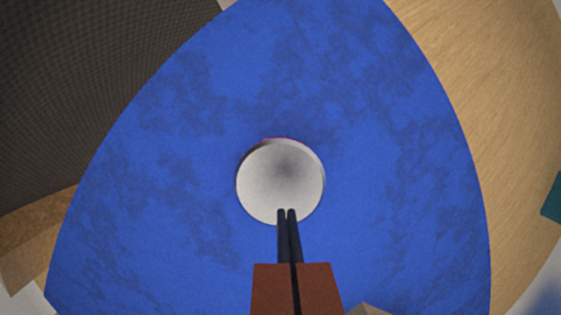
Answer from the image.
With depth held fixed, what translation aligns the gripper with the point at 419,117?
Options: left: 16.1 cm / down: 6.1 cm | right: 16.1 cm / up: 6.1 cm | left: 16.1 cm / up: 6.1 cm | right: 16.1 cm / down: 6.1 cm
right: 16.1 cm / up: 6.1 cm
Tell me if the point at 424,76 is further right than the fingers.
Options: Yes | No
Yes
How far is the can from the fingertips, broken down into sideways, up-down and forward-back?
left: 0.3 cm / up: 0.5 cm / forward: 5.2 cm
